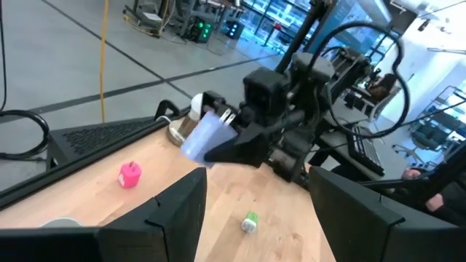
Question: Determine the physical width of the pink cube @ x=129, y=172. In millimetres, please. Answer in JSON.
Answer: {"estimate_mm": 36}

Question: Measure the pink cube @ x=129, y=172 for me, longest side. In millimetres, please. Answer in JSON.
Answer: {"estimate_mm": 52}

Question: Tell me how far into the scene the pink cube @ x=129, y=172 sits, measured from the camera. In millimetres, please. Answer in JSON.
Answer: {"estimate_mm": 466}

